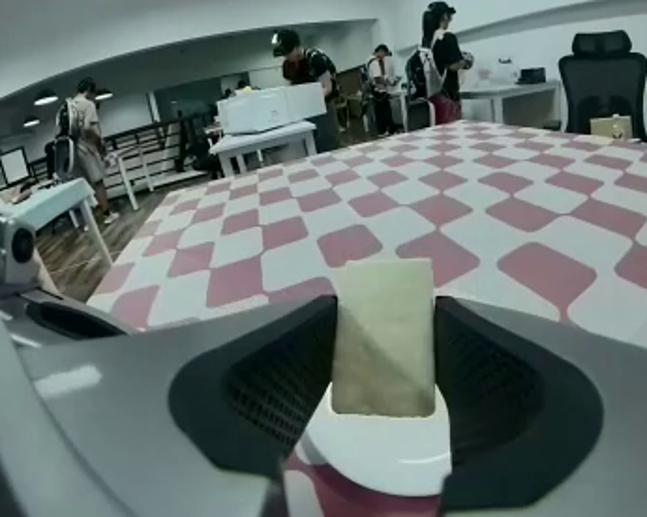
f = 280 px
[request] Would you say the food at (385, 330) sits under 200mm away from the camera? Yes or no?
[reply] yes
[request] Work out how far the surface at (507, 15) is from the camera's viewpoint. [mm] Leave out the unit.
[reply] 1763
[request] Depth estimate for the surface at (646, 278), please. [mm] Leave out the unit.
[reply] 157
